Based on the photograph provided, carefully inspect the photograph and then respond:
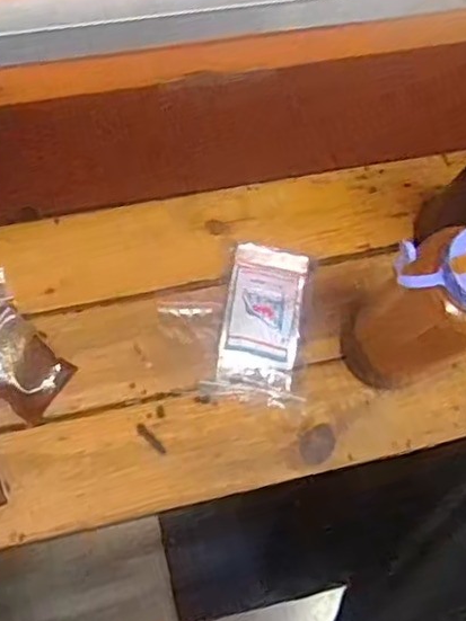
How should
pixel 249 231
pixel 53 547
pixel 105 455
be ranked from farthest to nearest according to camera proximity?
pixel 53 547
pixel 249 231
pixel 105 455

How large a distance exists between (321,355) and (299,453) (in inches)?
3.56

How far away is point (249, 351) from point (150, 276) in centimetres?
12.1

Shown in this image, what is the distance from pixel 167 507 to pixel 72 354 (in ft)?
0.521

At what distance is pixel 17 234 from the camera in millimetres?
644

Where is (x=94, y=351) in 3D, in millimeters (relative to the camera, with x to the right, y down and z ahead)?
(-130, 37, 631)

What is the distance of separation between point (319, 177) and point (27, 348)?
354 millimetres

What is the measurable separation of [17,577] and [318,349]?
2.023 feet

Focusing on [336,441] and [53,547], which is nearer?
[336,441]

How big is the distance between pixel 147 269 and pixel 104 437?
0.536ft

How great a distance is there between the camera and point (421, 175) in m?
0.733

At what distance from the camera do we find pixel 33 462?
59.6 centimetres

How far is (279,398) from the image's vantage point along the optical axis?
635 millimetres

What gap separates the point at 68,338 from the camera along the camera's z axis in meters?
0.629

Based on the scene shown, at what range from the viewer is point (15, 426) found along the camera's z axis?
1.958 ft

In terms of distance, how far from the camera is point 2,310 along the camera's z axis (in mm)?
607

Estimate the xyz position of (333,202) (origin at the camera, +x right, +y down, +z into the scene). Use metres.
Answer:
(0.107, -0.117, 0.725)

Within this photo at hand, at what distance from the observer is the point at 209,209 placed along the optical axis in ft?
2.219

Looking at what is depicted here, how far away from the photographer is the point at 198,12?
12.93 inches

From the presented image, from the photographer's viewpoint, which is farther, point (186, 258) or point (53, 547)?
point (53, 547)

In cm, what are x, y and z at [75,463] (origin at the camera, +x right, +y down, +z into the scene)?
(-13.9, 13.3, 60.5)

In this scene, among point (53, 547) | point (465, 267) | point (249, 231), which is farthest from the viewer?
point (53, 547)

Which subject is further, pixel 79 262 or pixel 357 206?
pixel 357 206
